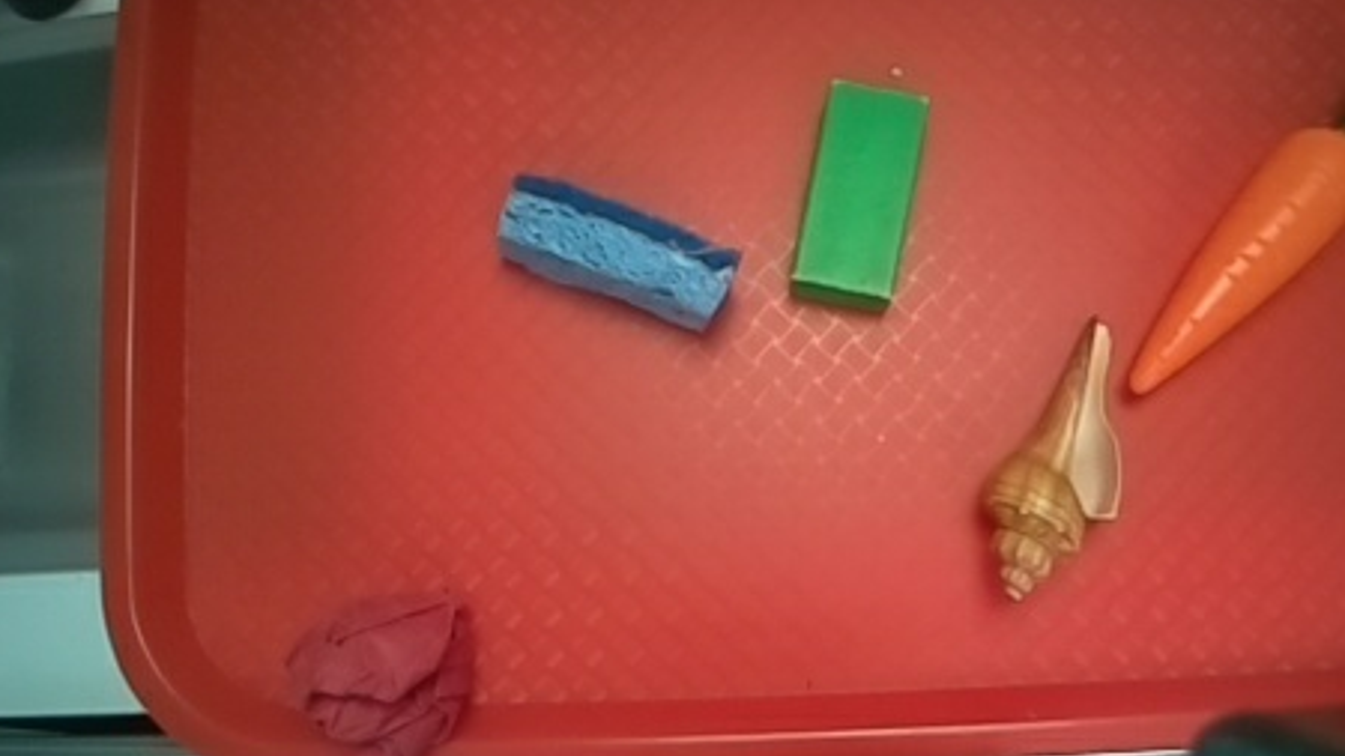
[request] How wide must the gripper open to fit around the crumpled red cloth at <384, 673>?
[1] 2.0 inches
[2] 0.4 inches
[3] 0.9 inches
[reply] 1
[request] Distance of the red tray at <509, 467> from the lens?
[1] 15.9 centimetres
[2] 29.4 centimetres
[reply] 2
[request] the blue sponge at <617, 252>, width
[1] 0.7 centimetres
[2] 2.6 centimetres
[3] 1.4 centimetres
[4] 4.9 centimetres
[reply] 2
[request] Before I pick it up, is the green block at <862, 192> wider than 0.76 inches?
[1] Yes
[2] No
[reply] 1
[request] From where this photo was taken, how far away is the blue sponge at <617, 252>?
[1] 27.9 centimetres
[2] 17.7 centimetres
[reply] 1
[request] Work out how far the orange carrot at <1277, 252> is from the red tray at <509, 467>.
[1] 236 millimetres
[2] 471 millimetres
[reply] 1
